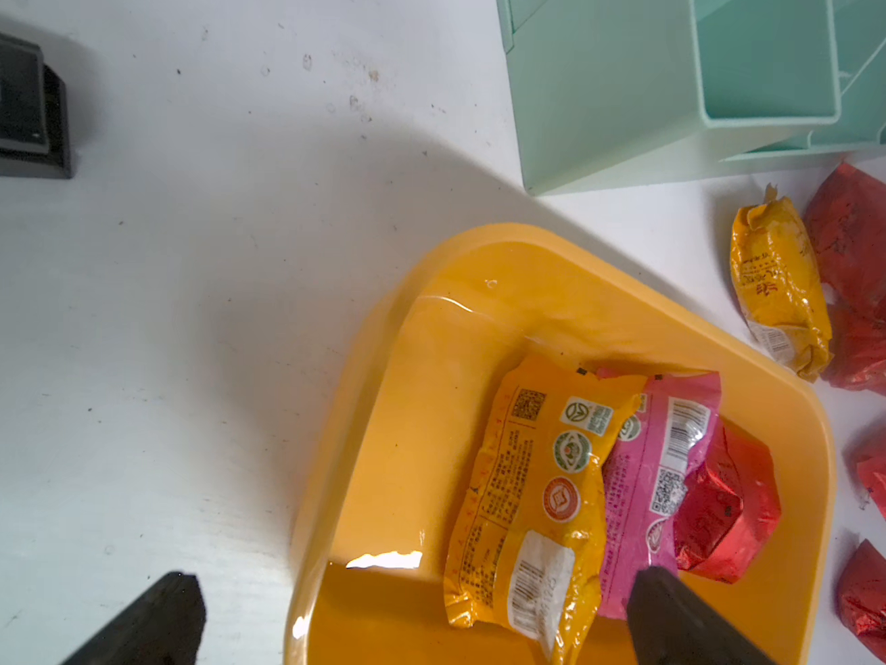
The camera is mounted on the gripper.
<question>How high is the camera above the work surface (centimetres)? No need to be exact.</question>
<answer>18 cm</answer>
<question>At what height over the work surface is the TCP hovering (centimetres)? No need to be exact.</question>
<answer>9 cm</answer>
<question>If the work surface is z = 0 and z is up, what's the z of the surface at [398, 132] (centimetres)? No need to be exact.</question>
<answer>0 cm</answer>
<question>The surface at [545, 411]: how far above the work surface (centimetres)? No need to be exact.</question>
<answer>3 cm</answer>
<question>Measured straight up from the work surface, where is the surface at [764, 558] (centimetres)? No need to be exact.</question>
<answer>5 cm</answer>
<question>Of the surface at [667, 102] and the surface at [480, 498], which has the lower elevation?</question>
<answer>the surface at [480, 498]</answer>
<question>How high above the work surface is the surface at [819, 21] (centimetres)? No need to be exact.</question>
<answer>8 cm</answer>
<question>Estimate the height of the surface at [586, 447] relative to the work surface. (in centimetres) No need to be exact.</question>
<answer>5 cm</answer>
